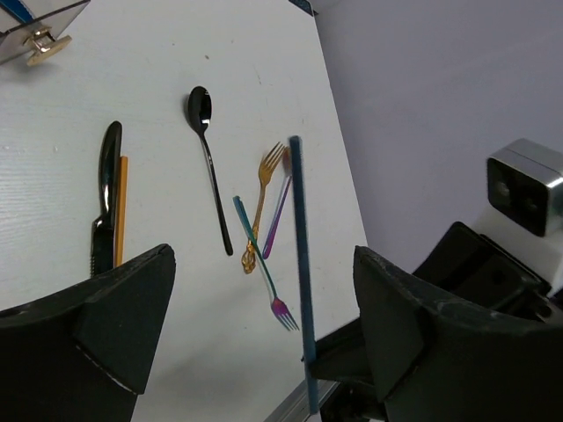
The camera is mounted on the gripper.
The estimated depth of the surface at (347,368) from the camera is 18.9 cm.
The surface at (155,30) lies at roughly 39.9 cm from the camera.
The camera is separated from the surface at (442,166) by 72.7 cm.
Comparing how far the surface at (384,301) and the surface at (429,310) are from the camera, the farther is the surface at (384,301).
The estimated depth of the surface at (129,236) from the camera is 33.3 cm.
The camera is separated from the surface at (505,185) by 19.2 cm.
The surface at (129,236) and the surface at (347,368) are 24.0 cm apart.
